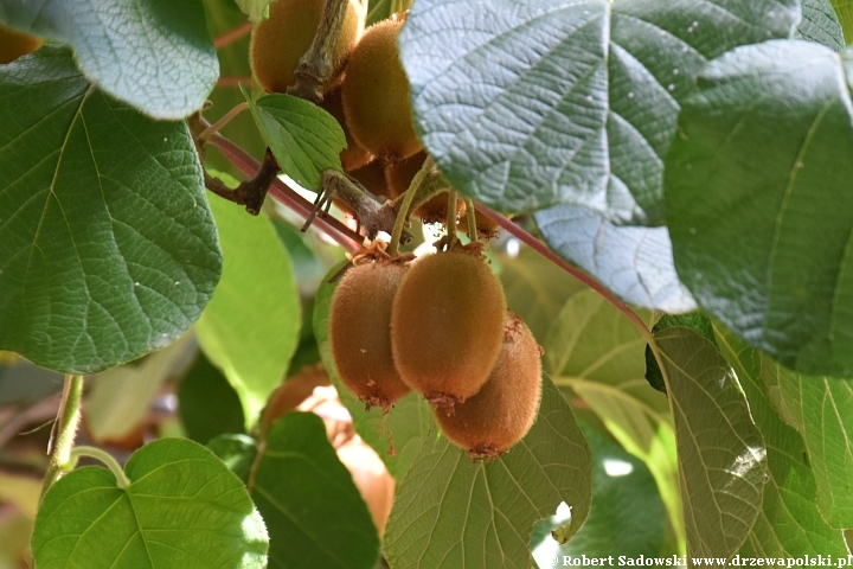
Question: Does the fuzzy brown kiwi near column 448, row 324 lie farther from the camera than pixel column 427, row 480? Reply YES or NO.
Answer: NO.

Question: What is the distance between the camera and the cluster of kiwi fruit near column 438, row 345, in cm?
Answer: 51.3 cm.

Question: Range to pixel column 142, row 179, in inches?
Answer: 21.0 in.

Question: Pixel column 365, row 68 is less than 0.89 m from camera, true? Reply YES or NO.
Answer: YES.

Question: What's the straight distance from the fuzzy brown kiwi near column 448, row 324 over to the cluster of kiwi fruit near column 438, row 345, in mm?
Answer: 10 mm.

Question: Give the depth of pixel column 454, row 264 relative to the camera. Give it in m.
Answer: 0.530 m.

